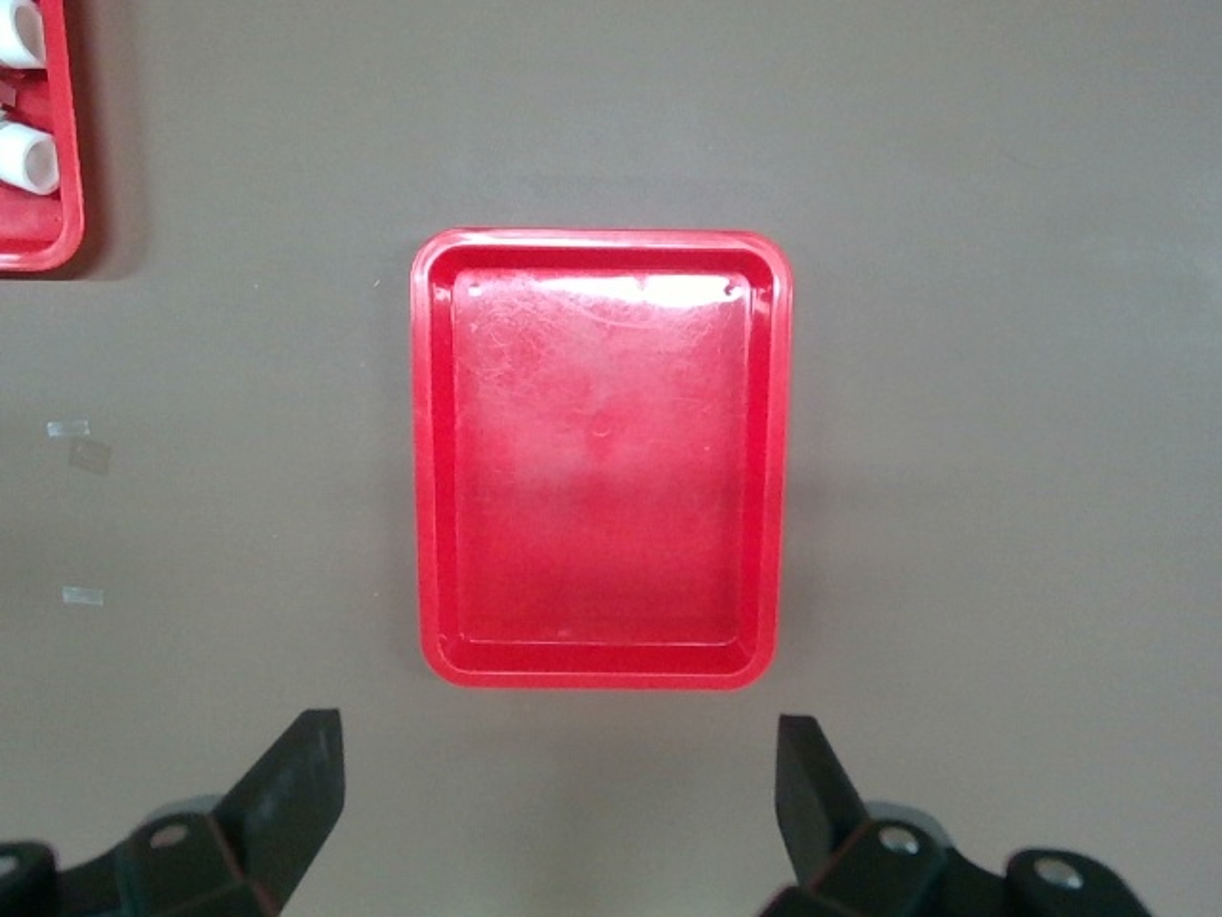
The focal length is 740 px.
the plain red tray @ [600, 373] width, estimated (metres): 0.261
